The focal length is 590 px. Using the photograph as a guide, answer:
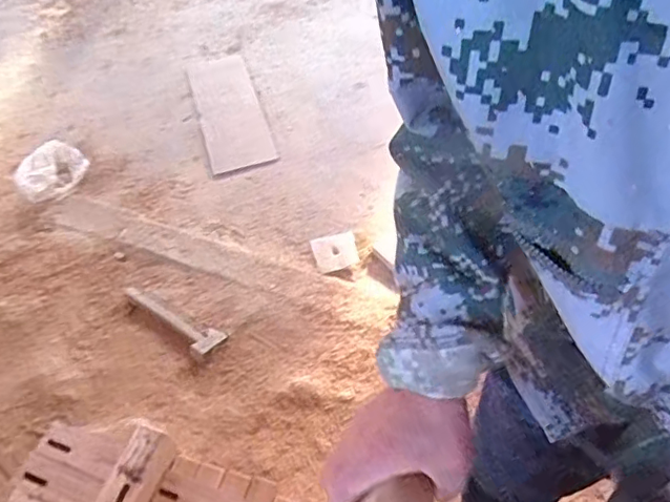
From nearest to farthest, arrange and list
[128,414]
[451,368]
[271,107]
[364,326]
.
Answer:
1. [451,368]
2. [128,414]
3. [364,326]
4. [271,107]

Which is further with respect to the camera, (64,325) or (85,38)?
(85,38)

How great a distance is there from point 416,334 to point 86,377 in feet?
4.167

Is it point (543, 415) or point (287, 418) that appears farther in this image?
point (287, 418)

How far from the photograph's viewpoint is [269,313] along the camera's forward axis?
161.3 centimetres

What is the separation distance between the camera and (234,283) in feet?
5.498

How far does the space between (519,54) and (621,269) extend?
120mm

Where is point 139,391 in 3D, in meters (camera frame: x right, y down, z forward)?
(-0.487, 0.348, 1.475)

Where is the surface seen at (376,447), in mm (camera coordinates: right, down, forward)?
(32, 153, 462)

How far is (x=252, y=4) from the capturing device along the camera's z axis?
8.034 feet

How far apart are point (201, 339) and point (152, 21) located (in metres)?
1.427

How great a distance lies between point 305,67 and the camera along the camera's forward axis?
2236mm

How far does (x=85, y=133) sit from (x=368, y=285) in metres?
1.101

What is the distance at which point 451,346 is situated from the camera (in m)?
0.457

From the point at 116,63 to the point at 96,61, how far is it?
0.230ft

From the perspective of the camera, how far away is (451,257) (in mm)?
468

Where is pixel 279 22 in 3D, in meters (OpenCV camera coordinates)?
(-0.220, -0.911, 2.367)

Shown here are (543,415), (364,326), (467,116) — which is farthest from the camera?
(364,326)

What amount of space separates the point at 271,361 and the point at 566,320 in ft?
4.073

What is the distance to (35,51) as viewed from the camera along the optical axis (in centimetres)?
225.6

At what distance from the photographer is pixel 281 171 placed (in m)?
1.981

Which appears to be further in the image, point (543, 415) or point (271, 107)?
point (271, 107)

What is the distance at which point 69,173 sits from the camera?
191.6cm
